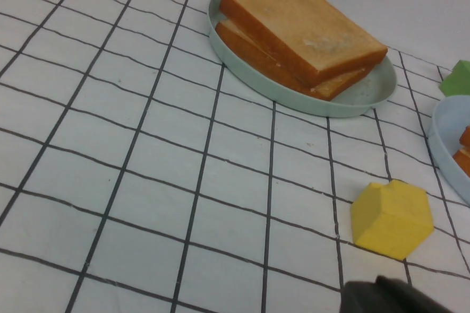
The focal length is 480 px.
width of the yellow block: 5.2 cm
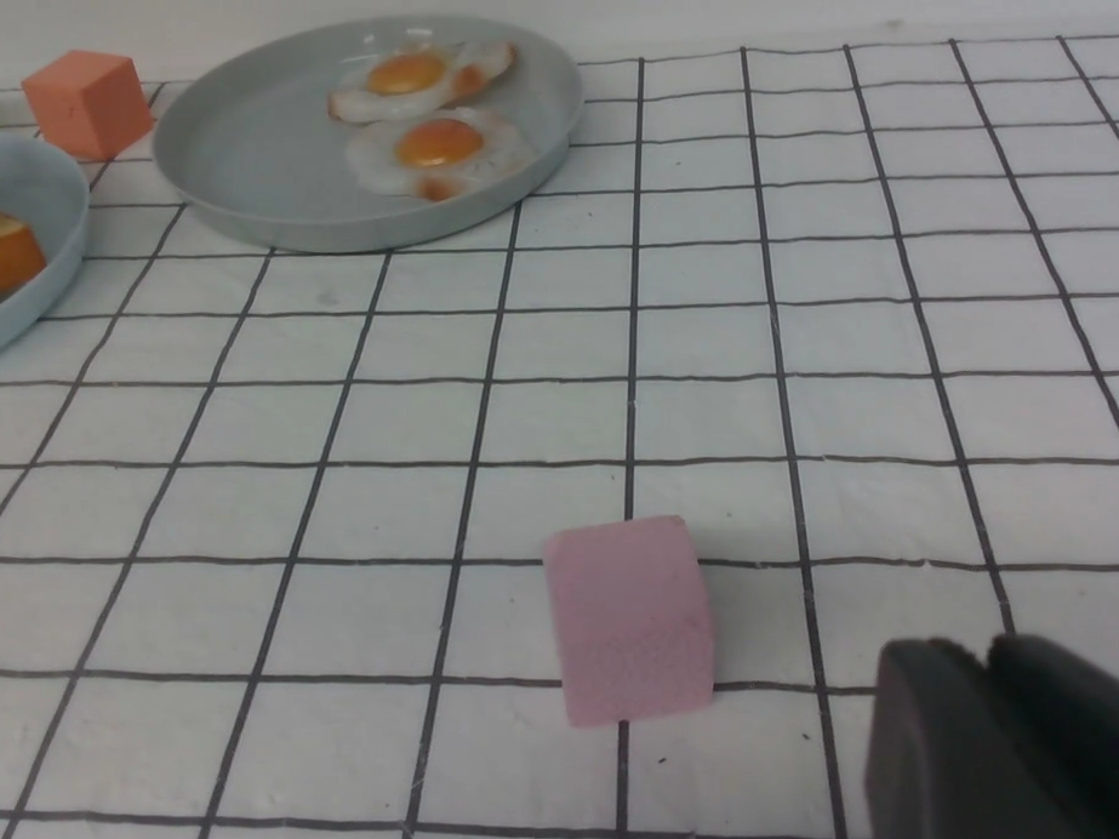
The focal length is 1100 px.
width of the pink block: 3.5 cm
